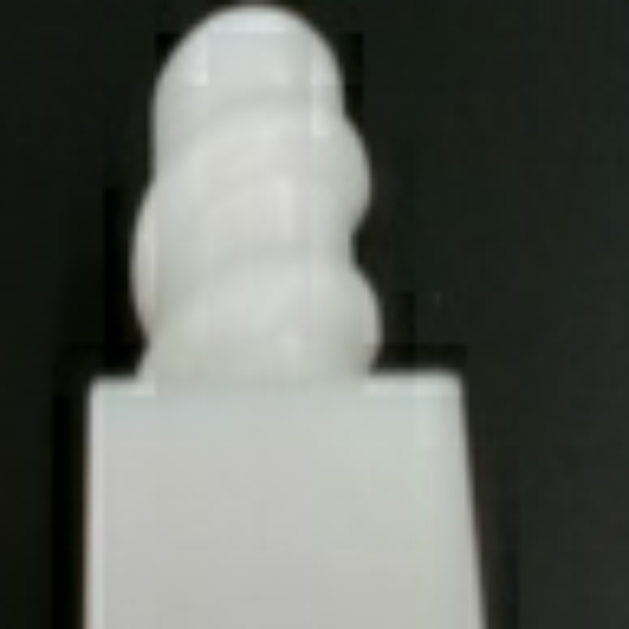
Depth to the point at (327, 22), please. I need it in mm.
around 129 millimeters
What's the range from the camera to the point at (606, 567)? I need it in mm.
around 115 millimeters
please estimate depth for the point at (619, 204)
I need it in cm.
around 12.8 centimeters
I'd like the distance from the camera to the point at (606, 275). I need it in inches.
around 4.9 inches
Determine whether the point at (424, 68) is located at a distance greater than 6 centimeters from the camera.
yes
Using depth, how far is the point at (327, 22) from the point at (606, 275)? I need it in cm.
around 3.7 centimeters
